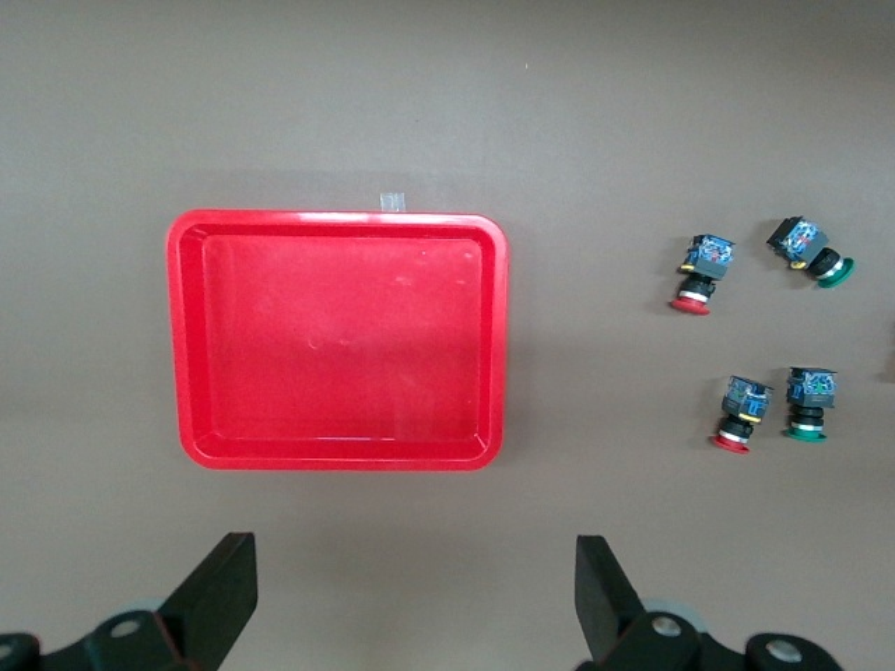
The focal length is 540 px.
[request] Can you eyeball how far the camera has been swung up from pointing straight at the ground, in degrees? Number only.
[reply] 9
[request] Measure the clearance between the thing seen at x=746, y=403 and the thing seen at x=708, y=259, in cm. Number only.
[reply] 8.7
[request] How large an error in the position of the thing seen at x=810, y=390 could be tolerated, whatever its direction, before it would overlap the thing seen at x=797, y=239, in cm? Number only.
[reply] 8.9
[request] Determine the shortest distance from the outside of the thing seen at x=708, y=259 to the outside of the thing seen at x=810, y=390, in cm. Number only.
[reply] 13.1
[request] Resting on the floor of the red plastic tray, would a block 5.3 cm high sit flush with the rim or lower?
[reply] no
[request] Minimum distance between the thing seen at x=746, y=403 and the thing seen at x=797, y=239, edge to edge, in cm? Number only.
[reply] 11.6
